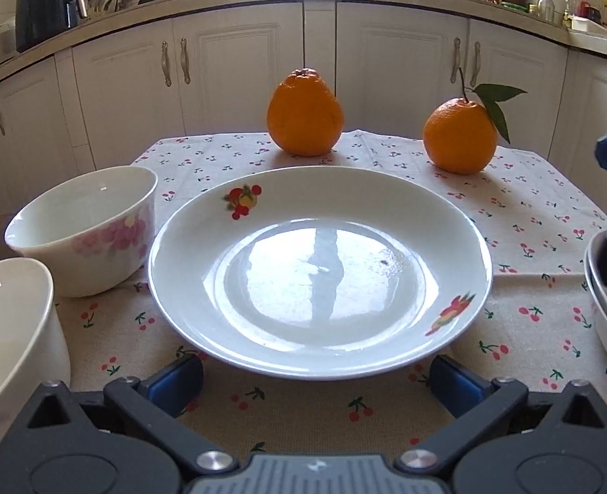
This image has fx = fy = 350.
range to pixel 186,456: 56 mm
camera range to pixel 59,118: 944 mm
distance from camera to pixel 471,234: 177 mm
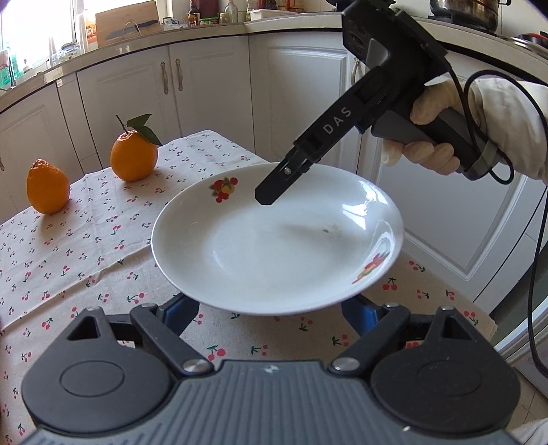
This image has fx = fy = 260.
range to pixel 252,276: 162 mm
camera range to pixel 216,54: 896 mm
distance from camera to pixel 159,49: 743 mm
